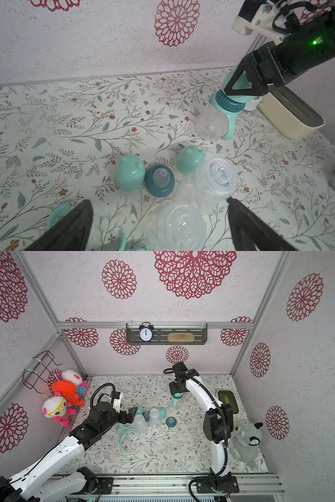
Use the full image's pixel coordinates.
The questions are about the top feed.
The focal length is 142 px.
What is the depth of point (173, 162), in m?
0.357
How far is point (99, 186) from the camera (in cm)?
29.6
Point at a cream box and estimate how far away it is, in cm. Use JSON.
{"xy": [289, 117], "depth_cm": 45.7}
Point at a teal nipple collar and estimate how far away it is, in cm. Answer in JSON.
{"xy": [160, 179], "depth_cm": 29.3}
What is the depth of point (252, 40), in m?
0.679
